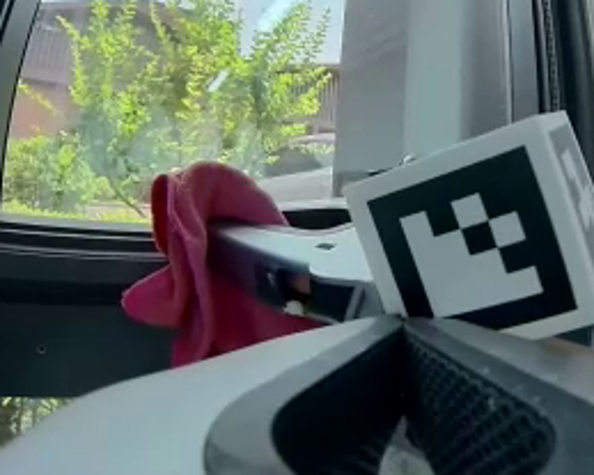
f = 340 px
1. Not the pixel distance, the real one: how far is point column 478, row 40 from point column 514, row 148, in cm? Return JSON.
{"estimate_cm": 61}
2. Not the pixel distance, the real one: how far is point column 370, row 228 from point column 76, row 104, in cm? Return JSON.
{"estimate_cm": 34}
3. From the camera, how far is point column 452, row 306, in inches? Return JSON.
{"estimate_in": 4}
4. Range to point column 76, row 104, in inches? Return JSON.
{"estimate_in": 12}
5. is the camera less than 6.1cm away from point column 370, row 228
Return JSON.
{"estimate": false}
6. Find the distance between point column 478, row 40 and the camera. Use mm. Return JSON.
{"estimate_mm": 507}
